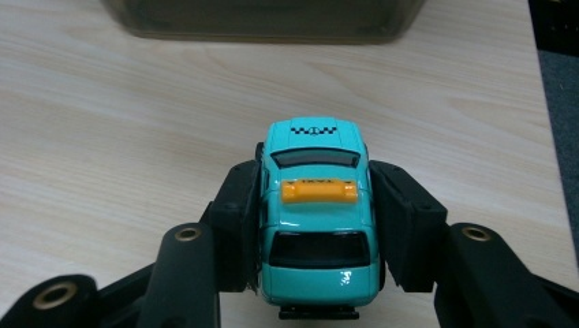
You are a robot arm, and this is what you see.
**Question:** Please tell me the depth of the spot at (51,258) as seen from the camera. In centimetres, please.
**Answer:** 12.7 cm.

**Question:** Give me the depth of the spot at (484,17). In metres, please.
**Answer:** 0.211 m.

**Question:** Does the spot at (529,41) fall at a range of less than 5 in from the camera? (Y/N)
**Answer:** N.

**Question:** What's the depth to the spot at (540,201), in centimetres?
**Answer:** 14.7 cm.

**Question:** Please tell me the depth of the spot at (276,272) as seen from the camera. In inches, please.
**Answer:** 3.0 in.

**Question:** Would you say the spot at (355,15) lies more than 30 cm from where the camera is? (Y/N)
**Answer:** N.

